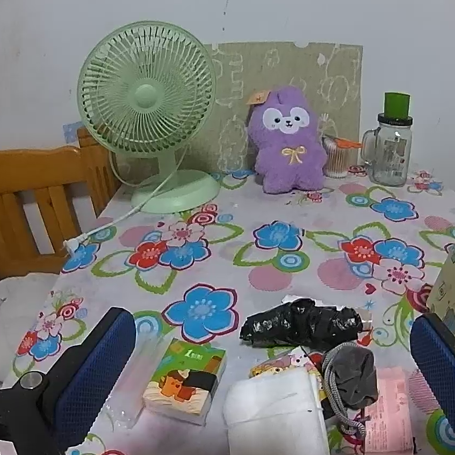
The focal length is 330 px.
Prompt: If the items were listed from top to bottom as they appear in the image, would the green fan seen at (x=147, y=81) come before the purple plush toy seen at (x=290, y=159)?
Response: yes

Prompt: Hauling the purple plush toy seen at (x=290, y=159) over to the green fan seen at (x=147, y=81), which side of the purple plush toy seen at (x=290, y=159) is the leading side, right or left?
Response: left

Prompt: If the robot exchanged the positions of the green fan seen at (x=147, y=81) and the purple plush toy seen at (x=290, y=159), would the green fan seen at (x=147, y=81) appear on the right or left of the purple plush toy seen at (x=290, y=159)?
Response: right

